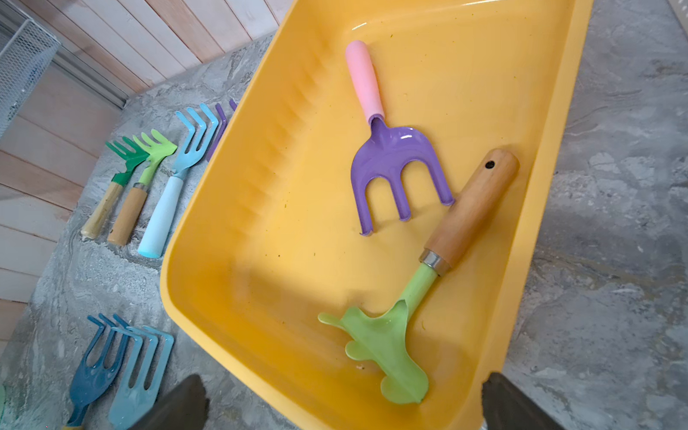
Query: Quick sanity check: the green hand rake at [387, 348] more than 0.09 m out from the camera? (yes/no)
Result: yes
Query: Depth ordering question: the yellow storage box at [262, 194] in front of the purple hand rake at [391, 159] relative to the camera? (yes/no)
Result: no
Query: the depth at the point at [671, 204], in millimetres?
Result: The point at [671, 204] has a depth from the camera of 160 mm.
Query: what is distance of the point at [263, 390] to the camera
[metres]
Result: The z-distance from the camera to the point at [263, 390] is 0.151 m.
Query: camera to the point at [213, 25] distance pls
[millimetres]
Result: The point at [213, 25] lies at roughly 537 mm from the camera.
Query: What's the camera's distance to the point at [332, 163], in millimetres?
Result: In this image, the depth of the point at [332, 163] is roughly 283 mm.
